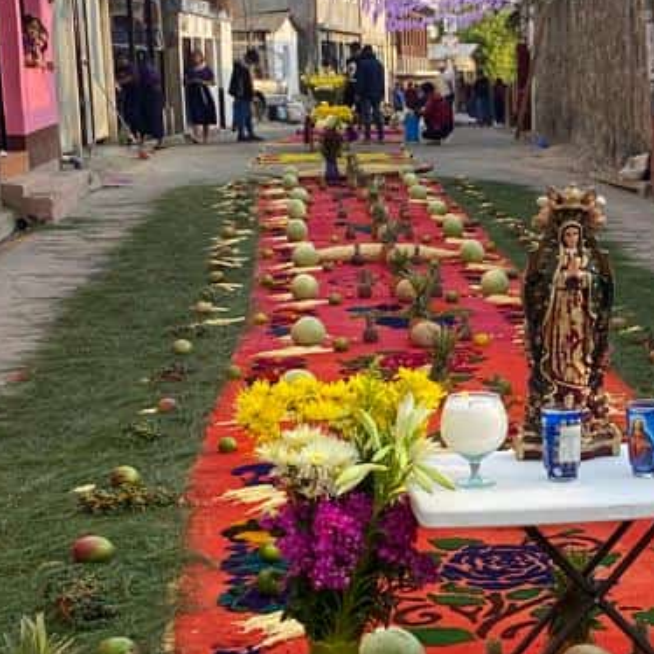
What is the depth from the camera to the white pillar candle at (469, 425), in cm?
427.0
